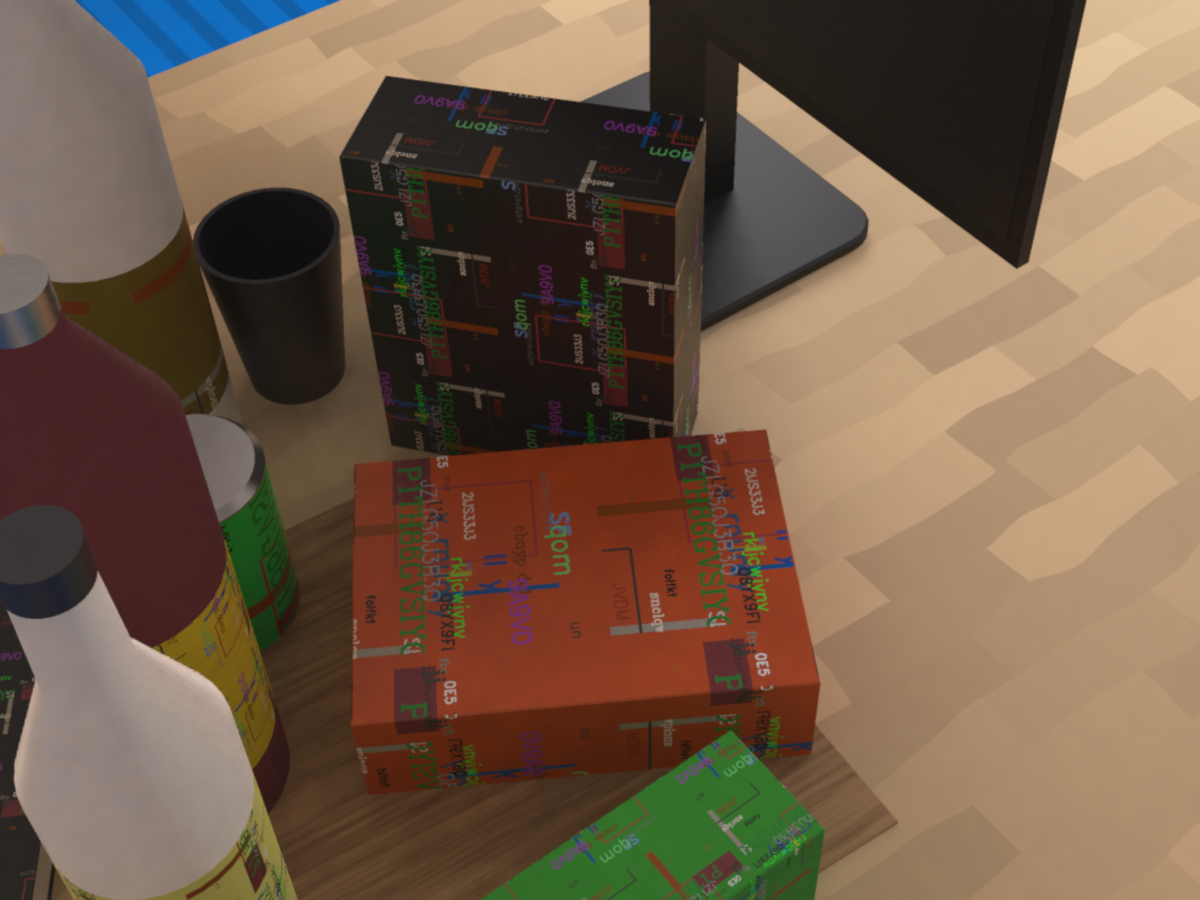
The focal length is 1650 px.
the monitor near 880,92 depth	0.816 metres
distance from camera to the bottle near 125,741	0.534 metres
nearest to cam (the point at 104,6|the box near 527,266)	The box near 527,266
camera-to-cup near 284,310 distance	0.877 metres
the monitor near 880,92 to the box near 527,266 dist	0.197 metres
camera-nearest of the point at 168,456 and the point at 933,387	The point at 168,456
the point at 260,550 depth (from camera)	0.779 metres
